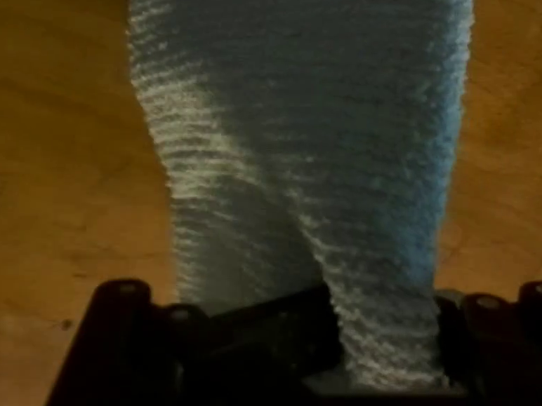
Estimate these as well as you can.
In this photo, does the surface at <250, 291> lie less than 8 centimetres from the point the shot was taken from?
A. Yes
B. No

B

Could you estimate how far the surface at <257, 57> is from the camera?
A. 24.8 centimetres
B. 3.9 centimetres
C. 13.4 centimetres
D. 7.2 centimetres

C

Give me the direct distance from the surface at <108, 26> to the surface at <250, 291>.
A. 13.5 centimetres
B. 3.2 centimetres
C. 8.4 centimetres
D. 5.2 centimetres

A

